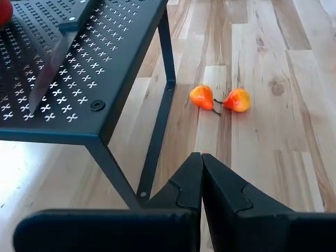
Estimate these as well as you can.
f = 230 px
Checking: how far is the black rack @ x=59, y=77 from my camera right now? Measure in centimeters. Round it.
That's 17 centimeters.
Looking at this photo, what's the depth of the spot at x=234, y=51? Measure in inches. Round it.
The camera is 16 inches from the spot at x=234, y=51.
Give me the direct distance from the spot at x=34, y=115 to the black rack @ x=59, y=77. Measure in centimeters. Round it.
Straight line: 4 centimeters.
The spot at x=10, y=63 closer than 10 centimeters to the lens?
no
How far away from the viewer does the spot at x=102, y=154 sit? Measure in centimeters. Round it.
About 14 centimeters from the camera.
